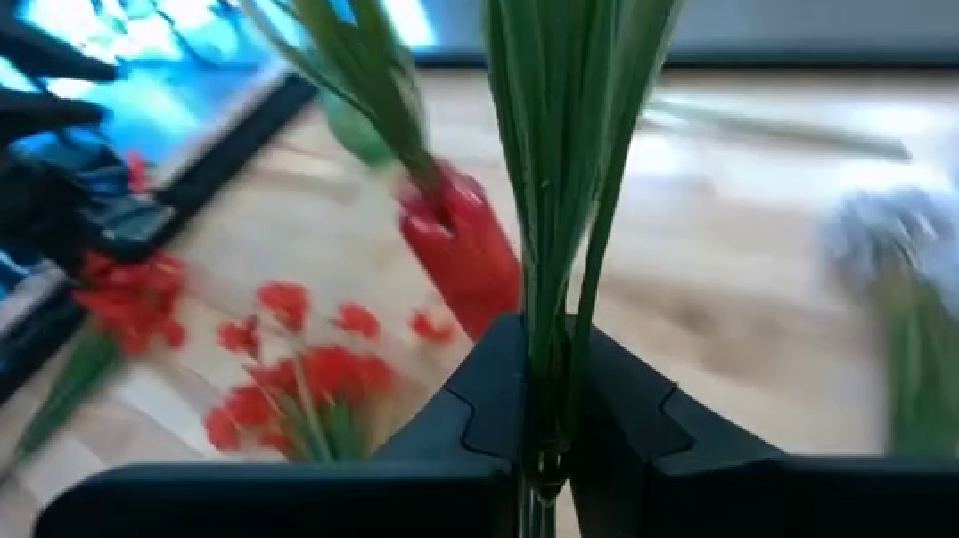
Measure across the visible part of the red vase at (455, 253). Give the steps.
Real span ≈ 4.8 cm
Edge pixels: (426, 272), (500, 225)
Span in pixels = √((500 − 426)² + (272 − 225)²) = 88 px
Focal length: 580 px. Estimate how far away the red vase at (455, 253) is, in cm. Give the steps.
Depth = focal length × real span / span in pixels = 580 × 4.8 / 88 = 31.6 cm
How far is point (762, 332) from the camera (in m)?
0.32
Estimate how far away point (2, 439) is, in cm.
49.4
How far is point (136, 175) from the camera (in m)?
0.65
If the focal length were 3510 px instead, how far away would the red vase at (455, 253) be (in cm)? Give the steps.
Depth = focal length × real span / span in pixels = 3510 × 4.8 / 88 = 191.5 cm
